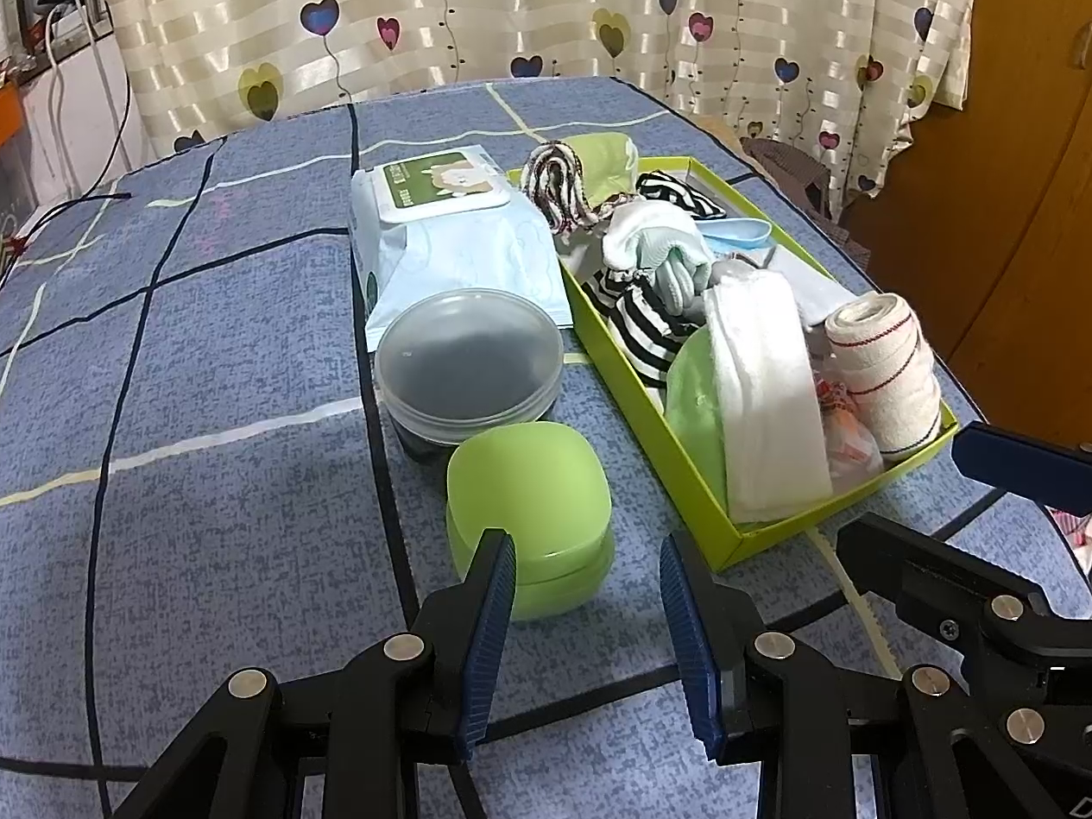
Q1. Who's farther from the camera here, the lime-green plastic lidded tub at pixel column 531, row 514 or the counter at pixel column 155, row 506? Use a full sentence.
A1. Of the lime-green plastic lidded tub at pixel column 531, row 514 and the counter at pixel column 155, row 506, the more remote from the camera is the counter.

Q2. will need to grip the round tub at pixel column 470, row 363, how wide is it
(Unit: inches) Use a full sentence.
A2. The physical width of the round tub at pixel column 470, row 363 comes out to 2.8 in.

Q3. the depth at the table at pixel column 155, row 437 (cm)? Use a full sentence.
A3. The table at pixel column 155, row 437 has a depth from the camera of 21.4 cm.

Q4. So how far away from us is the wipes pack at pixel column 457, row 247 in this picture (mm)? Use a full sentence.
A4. From the viewpoint of this photo, the wipes pack at pixel column 457, row 247 is 225 mm away.

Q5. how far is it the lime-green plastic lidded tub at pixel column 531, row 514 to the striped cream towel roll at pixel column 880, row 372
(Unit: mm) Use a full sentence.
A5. A string stretched from the lime-green plastic lidded tub at pixel column 531, row 514 to the striped cream towel roll at pixel column 880, row 372 would measure 166 mm.

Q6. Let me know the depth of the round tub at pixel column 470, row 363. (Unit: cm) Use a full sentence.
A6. The camera sees the round tub at pixel column 470, row 363 at a depth of 19.1 cm.

